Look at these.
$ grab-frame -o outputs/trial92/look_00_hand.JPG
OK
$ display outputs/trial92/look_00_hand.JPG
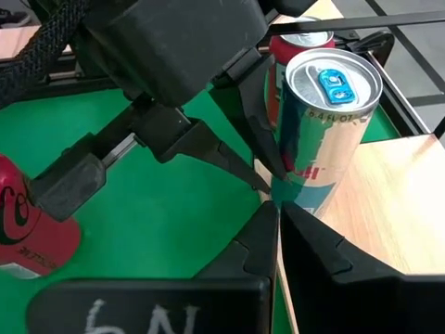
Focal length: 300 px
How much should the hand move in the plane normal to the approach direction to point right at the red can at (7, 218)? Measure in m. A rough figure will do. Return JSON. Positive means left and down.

{"left_m": 0.18, "down_m": 0.05}

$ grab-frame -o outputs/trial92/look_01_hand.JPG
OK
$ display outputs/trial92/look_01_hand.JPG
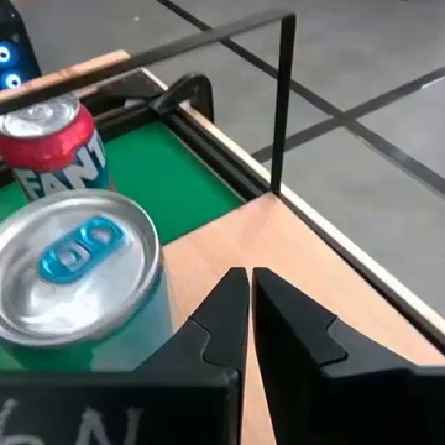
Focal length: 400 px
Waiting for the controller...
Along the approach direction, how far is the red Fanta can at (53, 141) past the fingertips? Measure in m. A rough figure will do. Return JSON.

{"result_m": 0.16}

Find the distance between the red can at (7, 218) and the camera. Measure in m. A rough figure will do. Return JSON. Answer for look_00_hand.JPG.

{"result_m": 0.20}

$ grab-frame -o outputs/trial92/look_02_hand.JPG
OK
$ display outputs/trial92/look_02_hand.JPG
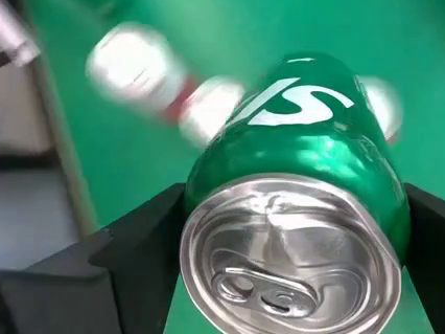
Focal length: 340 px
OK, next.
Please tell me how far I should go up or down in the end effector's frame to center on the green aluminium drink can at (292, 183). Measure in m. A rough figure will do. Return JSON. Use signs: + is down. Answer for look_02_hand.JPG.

{"down_m": -0.02}

